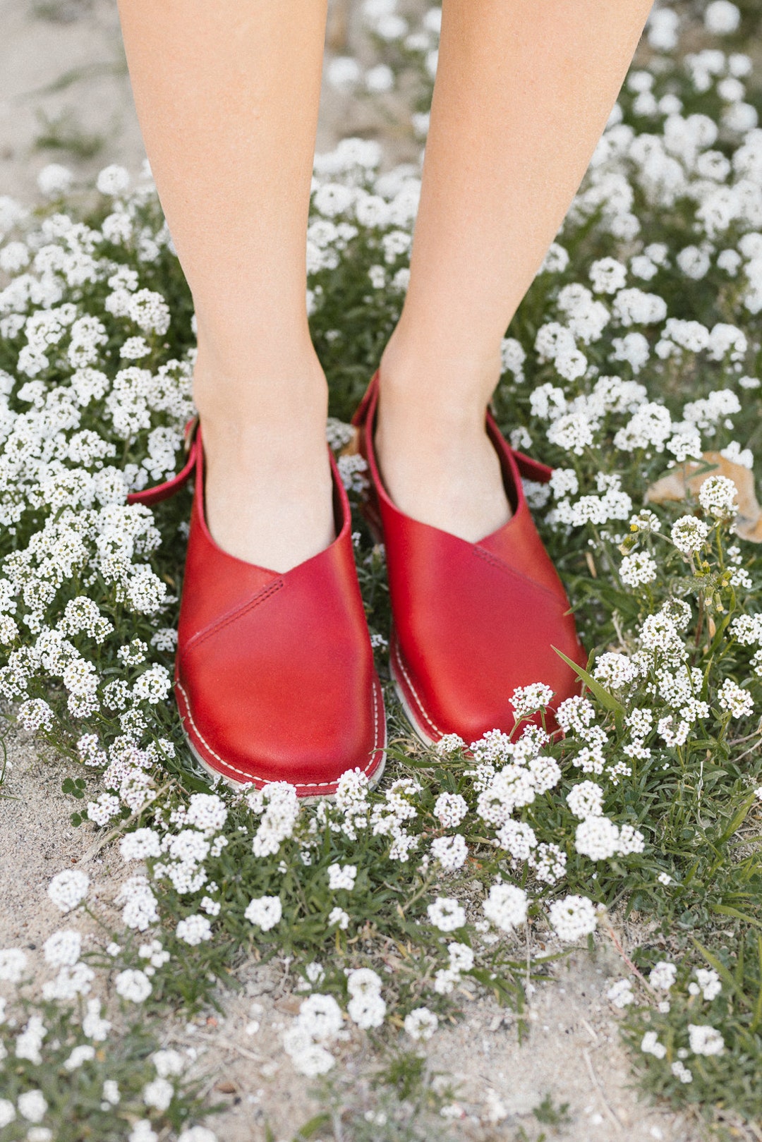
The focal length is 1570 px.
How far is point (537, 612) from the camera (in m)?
0.779
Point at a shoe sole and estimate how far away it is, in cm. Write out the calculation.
Position in the image: (302, 800)
Endpoints: (199, 764), (384, 769)
Span in pixels = √((384 − 199)² + (769 − 764)²) = 185 px
Actual span ≈ 8.9 cm
Distance = focal length × actual span / span in pixels = 1570 × 8.9 / 185 = 75.5 cm
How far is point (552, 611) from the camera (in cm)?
78.5
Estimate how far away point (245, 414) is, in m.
0.745
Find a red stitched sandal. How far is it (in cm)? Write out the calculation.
Position in the image: (468, 605)
Endpoints: (376, 372), (506, 732)
Span in pixels = √((506 − 376)² + (732 − 372)²) = 383 px
Actual span ≈ 18.8 cm
Distance = focal length × actual span / span in pixels = 1570 × 18.8 / 383 = 77.1 cm
